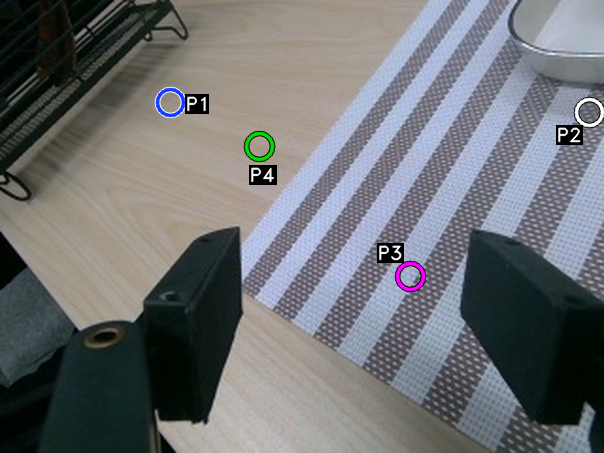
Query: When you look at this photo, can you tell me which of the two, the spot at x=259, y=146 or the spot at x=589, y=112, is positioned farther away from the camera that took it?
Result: the spot at x=259, y=146
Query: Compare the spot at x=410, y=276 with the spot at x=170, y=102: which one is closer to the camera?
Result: the spot at x=410, y=276
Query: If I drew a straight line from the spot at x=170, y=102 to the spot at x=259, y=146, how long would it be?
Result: 12 cm
